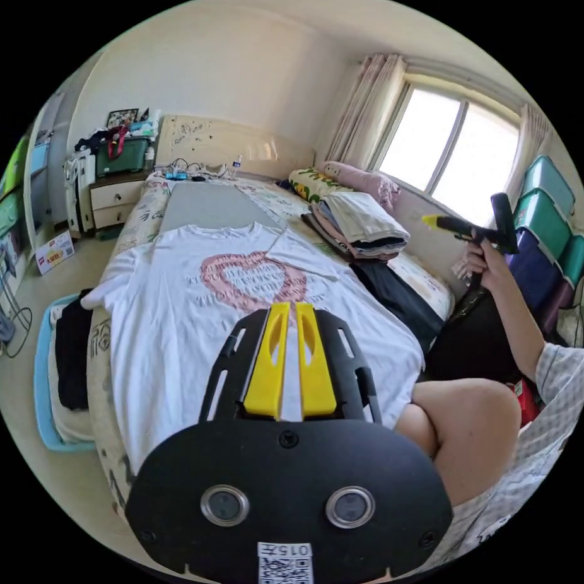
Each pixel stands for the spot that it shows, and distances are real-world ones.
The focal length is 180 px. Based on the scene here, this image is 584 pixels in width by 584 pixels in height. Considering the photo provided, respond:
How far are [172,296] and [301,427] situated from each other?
0.309m

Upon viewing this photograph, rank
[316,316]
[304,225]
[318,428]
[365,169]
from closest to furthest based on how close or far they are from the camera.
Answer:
1. [318,428]
2. [316,316]
3. [304,225]
4. [365,169]

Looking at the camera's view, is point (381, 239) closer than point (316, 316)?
No

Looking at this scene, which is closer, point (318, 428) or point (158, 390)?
point (318, 428)

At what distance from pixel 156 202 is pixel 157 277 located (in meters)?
0.642

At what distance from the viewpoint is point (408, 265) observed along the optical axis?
1.028 meters

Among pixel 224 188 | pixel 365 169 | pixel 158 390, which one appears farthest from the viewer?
pixel 365 169

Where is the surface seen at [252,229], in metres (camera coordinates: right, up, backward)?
(-0.134, 0.215, -0.577)

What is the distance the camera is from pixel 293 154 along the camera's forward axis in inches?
75.47

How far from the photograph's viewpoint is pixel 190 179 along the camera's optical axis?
1.104 meters

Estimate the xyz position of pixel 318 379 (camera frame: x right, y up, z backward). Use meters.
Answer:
(0.011, -0.037, -0.069)

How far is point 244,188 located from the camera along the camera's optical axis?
4.026 feet

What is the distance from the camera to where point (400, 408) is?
0.236 m

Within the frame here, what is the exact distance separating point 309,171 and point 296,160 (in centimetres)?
64.7

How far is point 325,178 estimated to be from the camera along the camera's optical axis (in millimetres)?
1478

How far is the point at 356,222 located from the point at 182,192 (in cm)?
90.0

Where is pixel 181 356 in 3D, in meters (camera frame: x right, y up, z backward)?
(-0.145, -0.082, -0.196)

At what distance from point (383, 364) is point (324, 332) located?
0.273m

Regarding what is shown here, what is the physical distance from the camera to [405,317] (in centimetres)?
45.8

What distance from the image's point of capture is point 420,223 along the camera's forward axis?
1.339 metres

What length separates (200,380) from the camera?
0.595ft

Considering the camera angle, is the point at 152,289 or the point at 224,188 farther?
the point at 224,188

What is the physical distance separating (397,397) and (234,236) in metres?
0.573
